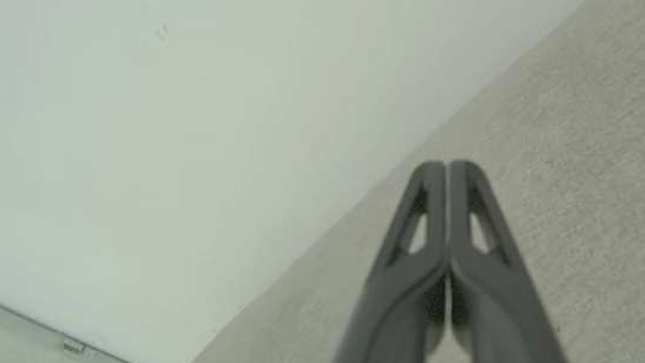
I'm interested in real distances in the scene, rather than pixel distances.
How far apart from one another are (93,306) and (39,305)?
103 mm

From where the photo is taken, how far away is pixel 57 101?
0.830 m

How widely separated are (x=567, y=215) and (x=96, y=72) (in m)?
0.669

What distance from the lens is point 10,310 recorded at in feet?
3.835

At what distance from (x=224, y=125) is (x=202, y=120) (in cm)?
2.9

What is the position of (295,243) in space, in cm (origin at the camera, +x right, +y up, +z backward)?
(-3.7, -9.1, -90.2)

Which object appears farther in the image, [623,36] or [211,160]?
[211,160]

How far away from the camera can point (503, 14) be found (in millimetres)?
608

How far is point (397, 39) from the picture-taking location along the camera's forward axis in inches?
25.85

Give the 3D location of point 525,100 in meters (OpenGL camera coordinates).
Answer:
(0.138, 0.056, -0.381)

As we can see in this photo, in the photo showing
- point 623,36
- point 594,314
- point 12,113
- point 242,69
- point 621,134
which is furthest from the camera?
point 12,113

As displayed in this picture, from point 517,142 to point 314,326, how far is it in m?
0.217

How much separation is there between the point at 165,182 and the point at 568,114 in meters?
0.665

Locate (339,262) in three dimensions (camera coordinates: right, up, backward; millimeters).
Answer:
(15, -68, -505)

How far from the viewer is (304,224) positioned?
0.873 meters

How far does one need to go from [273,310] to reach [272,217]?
29.6 cm

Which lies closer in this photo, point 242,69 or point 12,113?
point 242,69

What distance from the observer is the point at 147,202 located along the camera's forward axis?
0.911 meters

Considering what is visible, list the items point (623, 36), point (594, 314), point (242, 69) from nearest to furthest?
point (594, 314) → point (623, 36) → point (242, 69)

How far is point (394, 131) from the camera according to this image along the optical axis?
73.6 centimetres

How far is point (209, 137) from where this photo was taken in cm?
80.9

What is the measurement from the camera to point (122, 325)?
113.1cm
